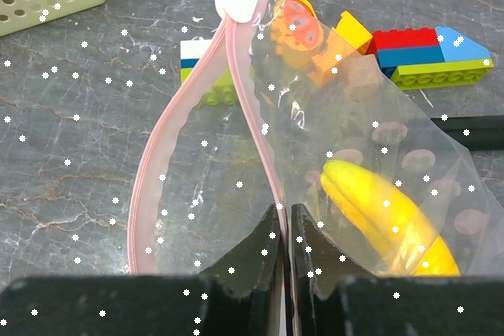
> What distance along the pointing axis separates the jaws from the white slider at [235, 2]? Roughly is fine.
6 cm
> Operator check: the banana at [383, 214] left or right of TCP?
Right
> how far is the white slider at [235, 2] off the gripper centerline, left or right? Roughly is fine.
Left: 2 cm
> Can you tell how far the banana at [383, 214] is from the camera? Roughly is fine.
29 cm
